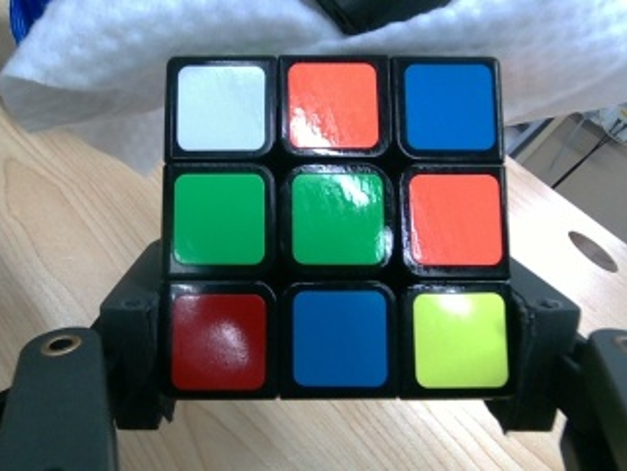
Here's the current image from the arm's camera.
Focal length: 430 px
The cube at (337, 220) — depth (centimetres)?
Depth: 7.5 centimetres.

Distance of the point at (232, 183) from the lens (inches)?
Close to 2.9 inches.

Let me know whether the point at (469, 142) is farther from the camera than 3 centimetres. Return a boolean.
true

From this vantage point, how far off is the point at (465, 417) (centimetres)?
That's 19.0 centimetres.

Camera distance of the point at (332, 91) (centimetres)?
It's 7.4 centimetres away.

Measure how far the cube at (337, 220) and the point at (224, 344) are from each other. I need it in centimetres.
Straight line: 2.9 centimetres.

